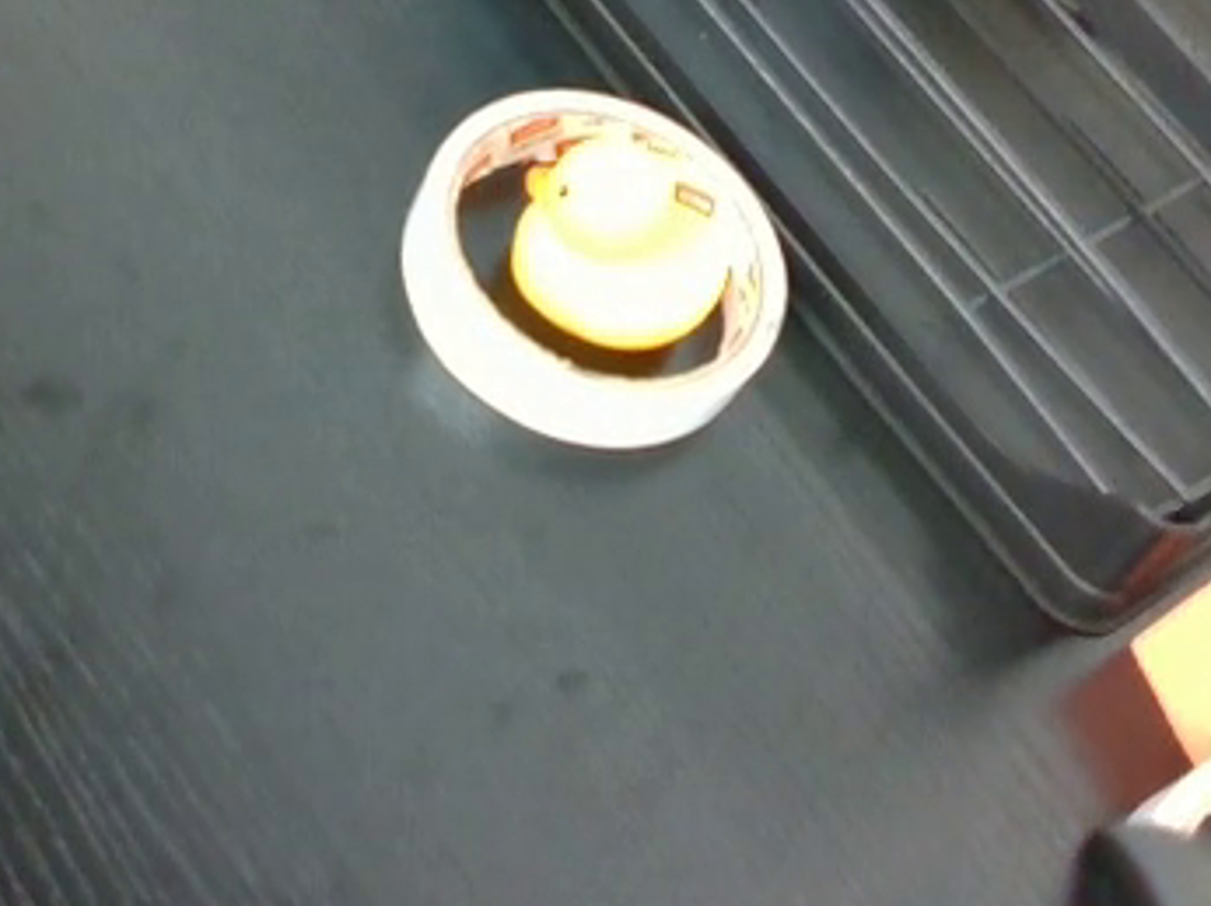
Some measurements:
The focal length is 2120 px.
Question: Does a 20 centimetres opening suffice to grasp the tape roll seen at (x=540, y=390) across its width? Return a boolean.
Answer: true

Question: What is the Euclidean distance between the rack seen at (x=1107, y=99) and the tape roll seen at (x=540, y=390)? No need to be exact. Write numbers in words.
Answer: twenty-two centimetres

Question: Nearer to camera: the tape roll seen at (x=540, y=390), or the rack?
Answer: the tape roll

